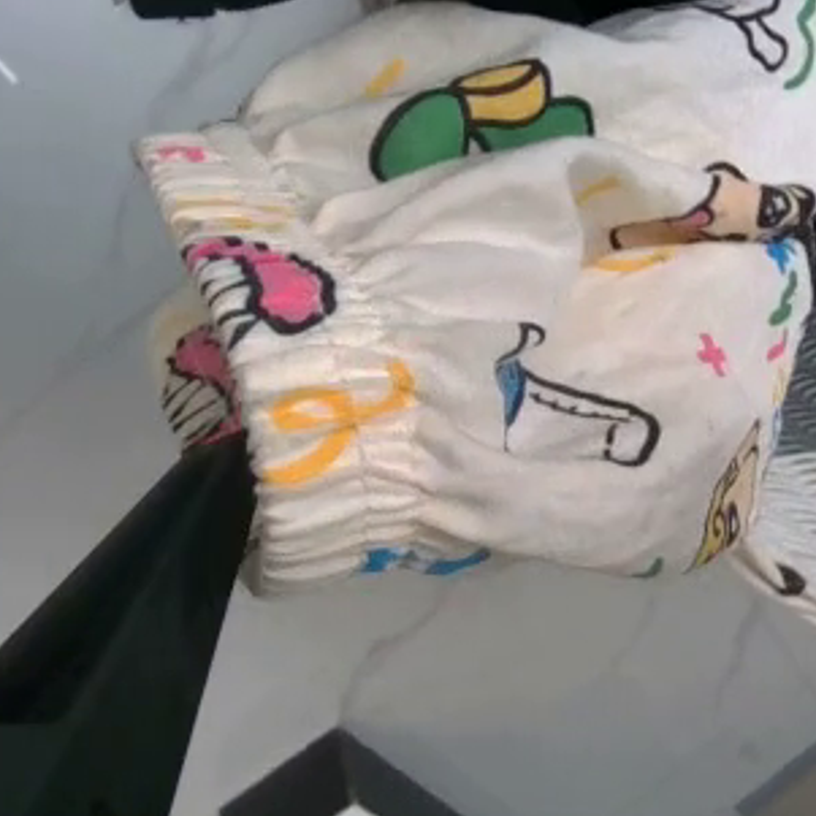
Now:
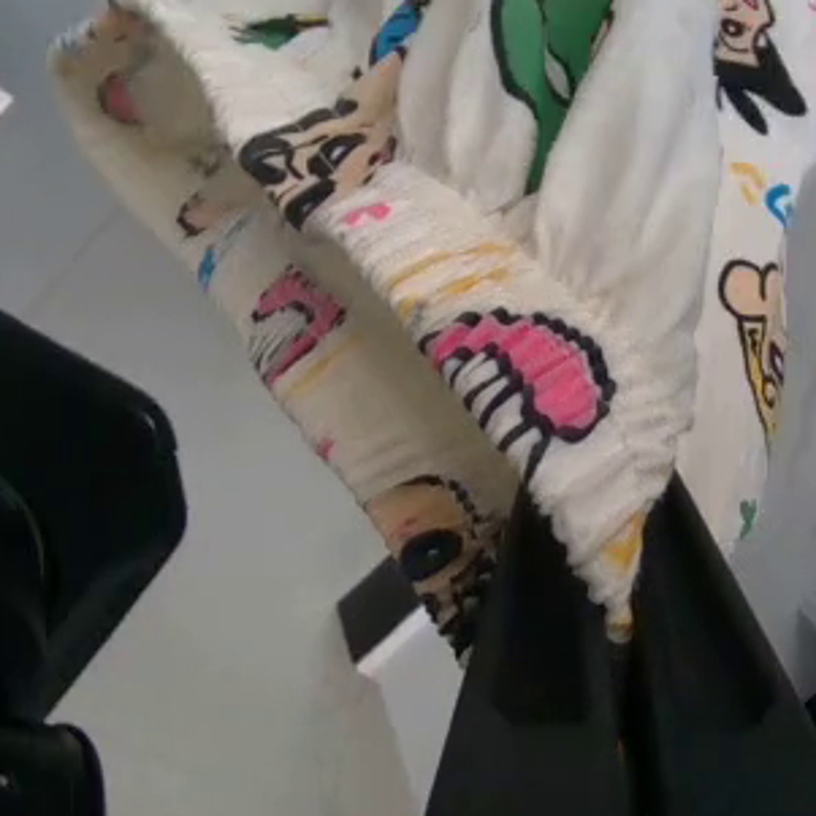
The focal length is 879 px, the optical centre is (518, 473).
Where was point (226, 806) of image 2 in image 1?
out of view
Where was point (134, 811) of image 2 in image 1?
out of view
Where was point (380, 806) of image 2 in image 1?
out of view
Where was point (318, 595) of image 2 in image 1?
[200, 799]
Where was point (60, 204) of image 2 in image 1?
out of view
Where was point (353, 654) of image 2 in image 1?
out of view
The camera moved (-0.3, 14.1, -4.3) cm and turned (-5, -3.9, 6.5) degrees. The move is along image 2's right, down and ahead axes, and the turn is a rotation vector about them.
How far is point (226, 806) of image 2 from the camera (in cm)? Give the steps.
Match in image 1: out of view, so can't triangulate
Estimated depth: about 104.9 cm
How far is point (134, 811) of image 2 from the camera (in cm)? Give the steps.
Match in image 1: out of view, so can't triangulate
Estimated depth: about 99.6 cm
